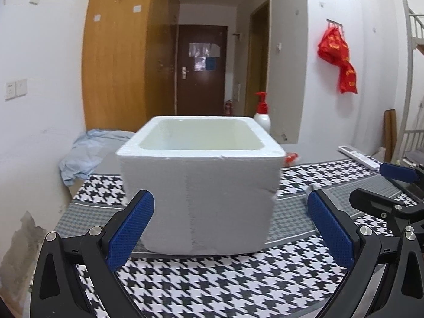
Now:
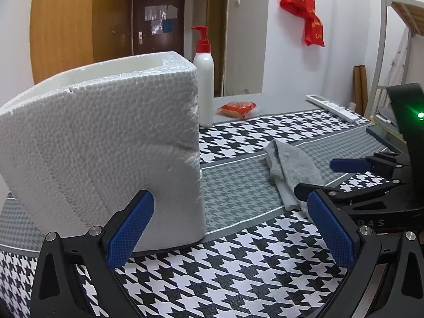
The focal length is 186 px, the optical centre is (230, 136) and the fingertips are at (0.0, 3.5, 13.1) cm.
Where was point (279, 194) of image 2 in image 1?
[313, 222]
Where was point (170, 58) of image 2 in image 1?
[263, 137]
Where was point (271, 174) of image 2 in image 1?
[308, 209]
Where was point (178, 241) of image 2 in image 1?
[247, 247]
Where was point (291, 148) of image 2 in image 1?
[323, 191]
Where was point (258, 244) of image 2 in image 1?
[297, 251]
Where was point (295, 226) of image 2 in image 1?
[322, 243]
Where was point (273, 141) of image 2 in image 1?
[310, 185]
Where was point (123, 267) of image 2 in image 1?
[204, 263]
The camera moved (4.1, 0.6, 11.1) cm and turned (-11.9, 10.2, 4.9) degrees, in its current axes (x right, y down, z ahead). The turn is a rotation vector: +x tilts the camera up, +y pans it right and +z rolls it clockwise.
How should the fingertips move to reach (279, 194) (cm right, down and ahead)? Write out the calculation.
In image 1: (313, 222)
Lens distortion: too large to triangulate
Estimated depth ≈ 22.8 cm
Right of the camera ≈ 6.5 cm
Down from the camera ≈ 7.6 cm
Offset = (right, down, depth) - fingertips = (6.5, 7.6, 22.8) - (0.0, 3.5, 13.1) = (6.5, 4.1, 9.7) cm
Would closing now pinch that exact spot? no
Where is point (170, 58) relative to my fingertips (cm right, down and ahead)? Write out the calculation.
In image 1: (263, 137)
Lens distortion: too large to triangulate
Estimated depth ≈ 13.5 cm
Right of the camera ≈ -4.8 cm
Down from the camera ≈ -6.2 cm
Offset = (right, down, depth) - fingertips = (-4.8, -6.2, 13.5) - (0.0, 3.5, 13.1) = (-4.8, -9.7, 0.4) cm
Would closing now pinch that exact spot? no
